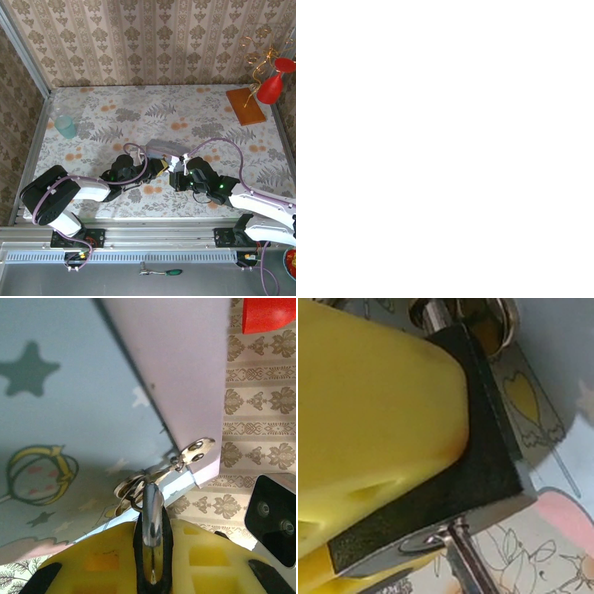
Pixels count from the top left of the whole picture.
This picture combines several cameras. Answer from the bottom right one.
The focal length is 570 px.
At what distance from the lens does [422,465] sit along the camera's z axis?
0.242 ft

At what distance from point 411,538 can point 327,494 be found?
17 millimetres

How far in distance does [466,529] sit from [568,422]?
23 mm

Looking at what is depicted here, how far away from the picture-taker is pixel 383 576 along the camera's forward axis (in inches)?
4.10

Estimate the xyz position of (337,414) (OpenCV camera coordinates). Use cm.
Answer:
(-1.3, -0.4, 7.2)

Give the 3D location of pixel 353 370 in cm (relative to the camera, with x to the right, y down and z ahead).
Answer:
(-1.1, -0.9, 7.4)

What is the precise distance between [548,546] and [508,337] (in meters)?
0.127

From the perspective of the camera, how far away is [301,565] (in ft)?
0.298

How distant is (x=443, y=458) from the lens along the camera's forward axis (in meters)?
0.075

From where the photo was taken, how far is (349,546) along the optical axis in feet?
0.276

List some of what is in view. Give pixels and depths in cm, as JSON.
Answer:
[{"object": "padlock", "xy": [491, 462], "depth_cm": 7.7}]

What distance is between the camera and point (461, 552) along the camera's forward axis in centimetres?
8.0

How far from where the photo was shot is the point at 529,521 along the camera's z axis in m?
0.209

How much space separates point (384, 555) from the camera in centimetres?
8.5
